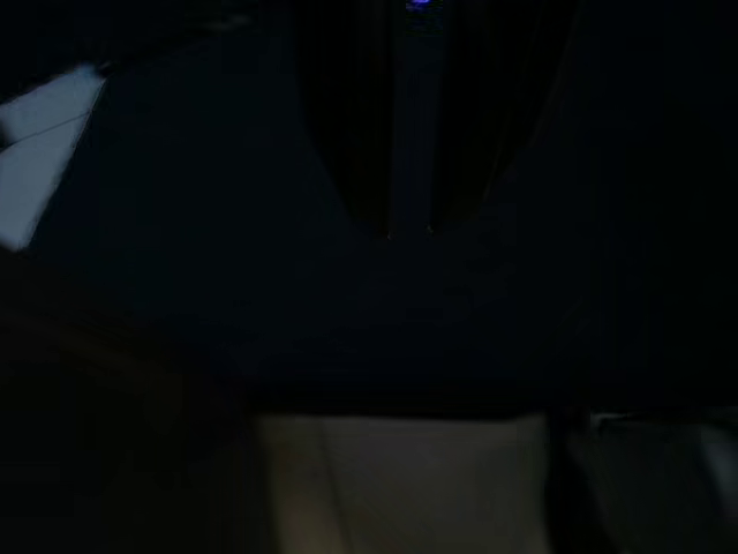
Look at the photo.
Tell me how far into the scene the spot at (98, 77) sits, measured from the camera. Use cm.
Looks like 102.3 cm.
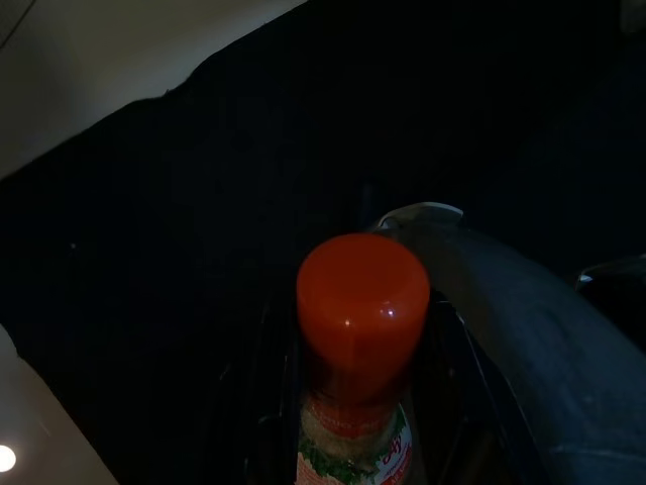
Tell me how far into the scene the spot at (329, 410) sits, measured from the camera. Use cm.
Looks like 9.1 cm.
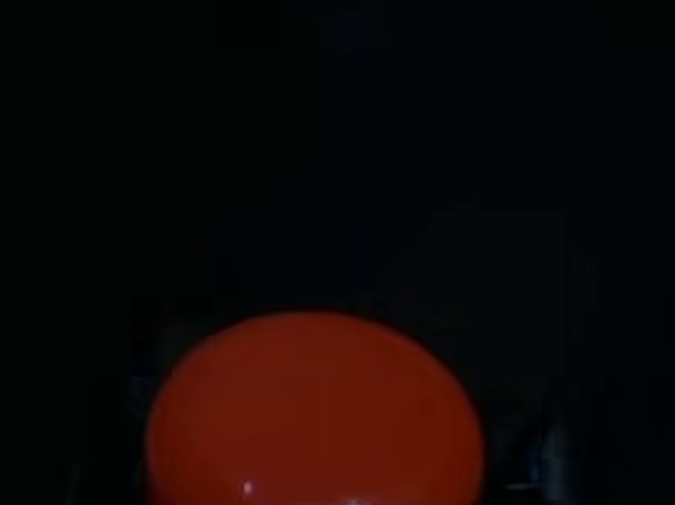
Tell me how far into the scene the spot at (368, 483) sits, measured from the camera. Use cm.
Looks like 6.9 cm.
